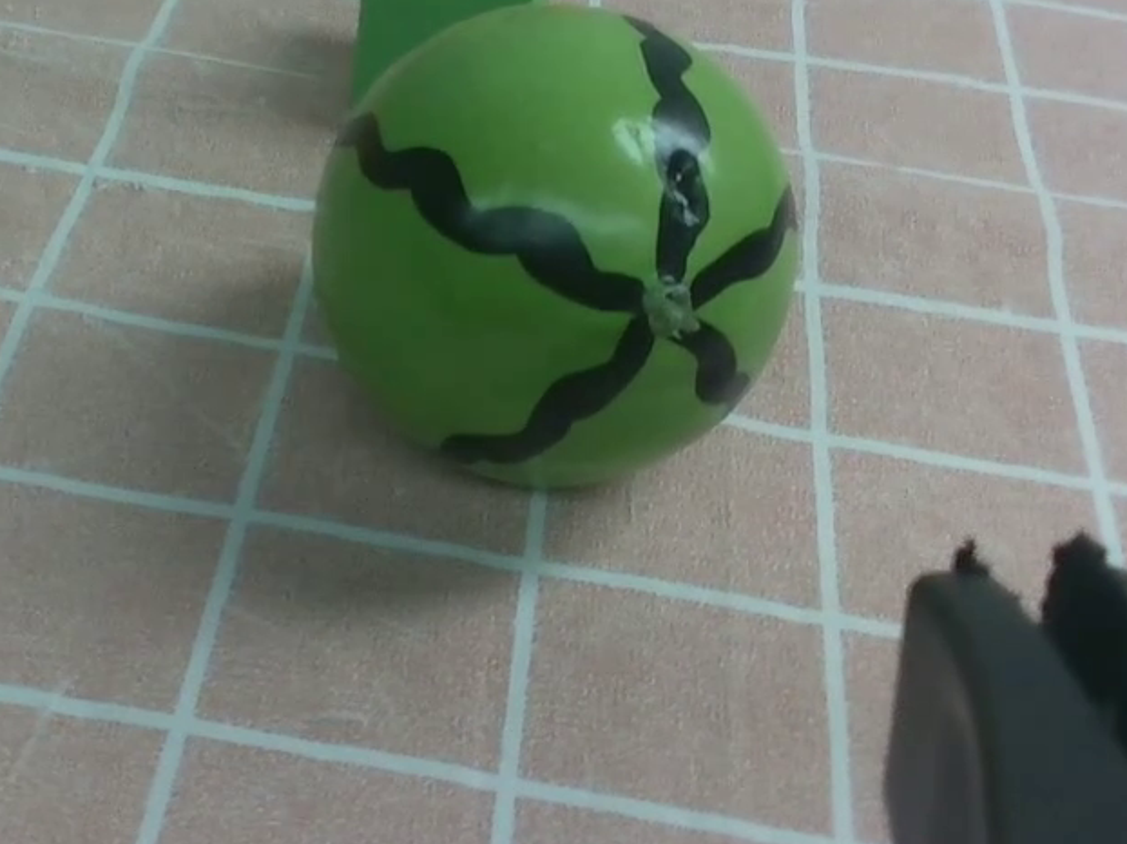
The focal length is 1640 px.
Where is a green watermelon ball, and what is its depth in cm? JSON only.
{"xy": [551, 205], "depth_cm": 23.2}
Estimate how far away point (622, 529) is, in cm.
27.8
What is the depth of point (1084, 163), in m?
0.364
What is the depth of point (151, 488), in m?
0.277
